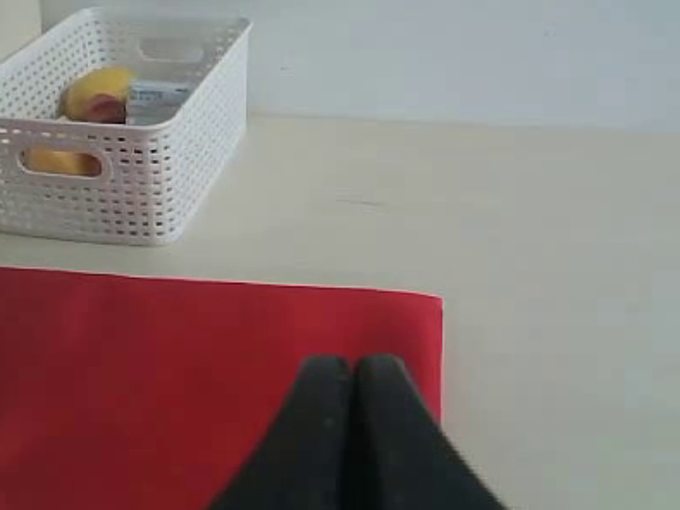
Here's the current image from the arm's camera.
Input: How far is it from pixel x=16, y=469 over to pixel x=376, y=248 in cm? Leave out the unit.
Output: 25.1
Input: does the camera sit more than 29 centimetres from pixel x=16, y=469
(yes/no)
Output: Yes
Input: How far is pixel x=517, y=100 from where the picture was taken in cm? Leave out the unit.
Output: 69.0
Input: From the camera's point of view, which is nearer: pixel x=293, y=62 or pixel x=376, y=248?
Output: pixel x=376, y=248
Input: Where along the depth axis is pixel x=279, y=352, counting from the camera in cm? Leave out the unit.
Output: 44.2
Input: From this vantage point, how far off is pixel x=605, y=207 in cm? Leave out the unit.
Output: 59.1
